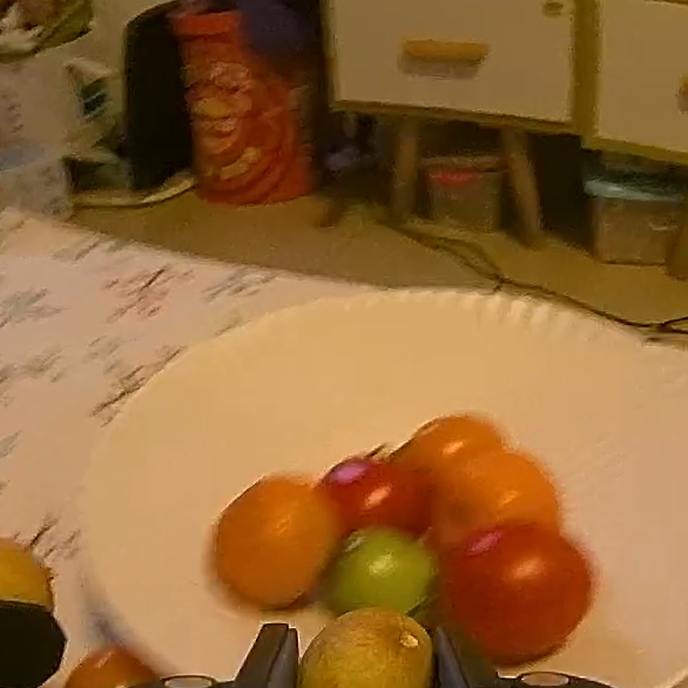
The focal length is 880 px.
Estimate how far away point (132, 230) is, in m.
1.405
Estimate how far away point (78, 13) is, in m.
1.545
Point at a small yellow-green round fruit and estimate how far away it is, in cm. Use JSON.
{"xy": [368, 673], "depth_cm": 13.6}
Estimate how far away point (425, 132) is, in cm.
124.8
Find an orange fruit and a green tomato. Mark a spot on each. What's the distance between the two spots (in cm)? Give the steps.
Orange fruit: pixel (276, 535), depth ≈ 23.2 cm
Green tomato: pixel (380, 567), depth ≈ 23.4 cm
Offset in the image plane ≈ 2.9 cm
Depth offset = 23.4 − 23.2 = 0.2 cm
Straight-line distance = √(offset in the image plane² + depth offset²) = √(2.9² + 0.2²) = 2.9 cm
